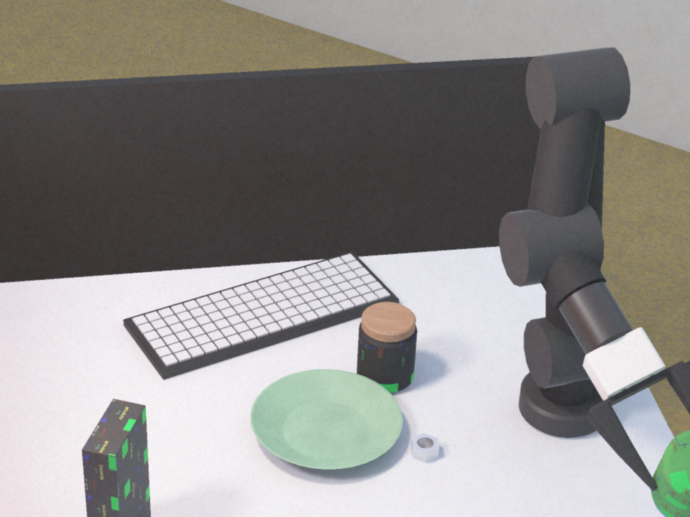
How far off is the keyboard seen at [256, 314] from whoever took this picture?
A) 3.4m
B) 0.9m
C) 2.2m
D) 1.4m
C)
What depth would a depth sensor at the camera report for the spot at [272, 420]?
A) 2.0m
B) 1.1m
A)
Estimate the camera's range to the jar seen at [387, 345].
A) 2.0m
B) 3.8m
A)
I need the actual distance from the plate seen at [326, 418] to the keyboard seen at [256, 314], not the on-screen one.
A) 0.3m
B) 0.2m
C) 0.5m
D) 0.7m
B)
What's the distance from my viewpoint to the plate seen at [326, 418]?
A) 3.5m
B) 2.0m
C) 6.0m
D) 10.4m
B)
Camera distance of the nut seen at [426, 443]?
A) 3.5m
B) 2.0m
B)
